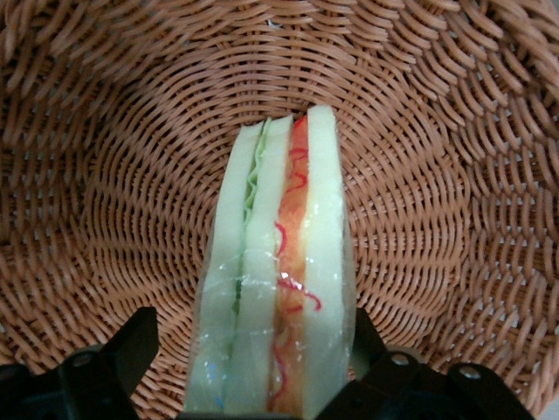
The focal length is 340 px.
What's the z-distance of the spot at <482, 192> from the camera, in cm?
roughly 17.2 cm
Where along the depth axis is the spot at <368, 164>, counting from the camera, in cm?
roughly 17.7 cm
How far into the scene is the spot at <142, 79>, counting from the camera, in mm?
roughly 173 mm
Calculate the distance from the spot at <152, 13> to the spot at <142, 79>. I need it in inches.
roughly 1.3 in
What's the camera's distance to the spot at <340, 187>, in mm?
roughly 126 mm
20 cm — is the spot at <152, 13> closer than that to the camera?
yep
